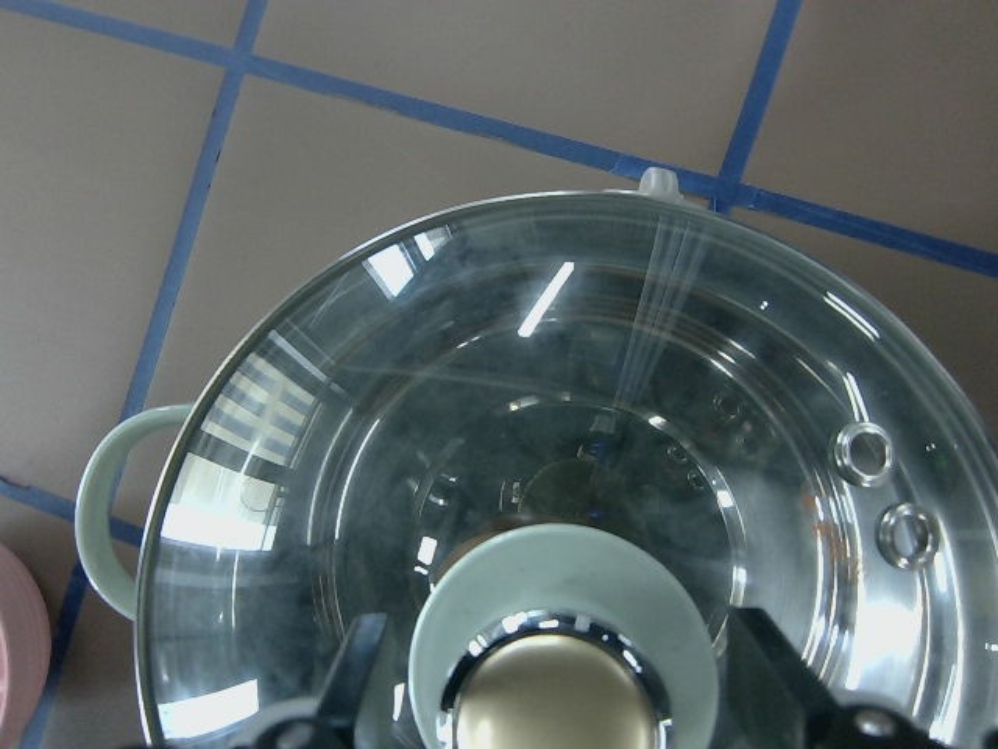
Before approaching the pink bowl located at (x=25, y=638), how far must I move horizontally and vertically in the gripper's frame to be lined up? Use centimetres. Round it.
Left by 22 centimetres, down by 7 centimetres.

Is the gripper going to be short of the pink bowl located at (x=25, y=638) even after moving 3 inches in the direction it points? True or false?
True.

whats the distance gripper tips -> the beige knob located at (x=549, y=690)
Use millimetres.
22 millimetres.

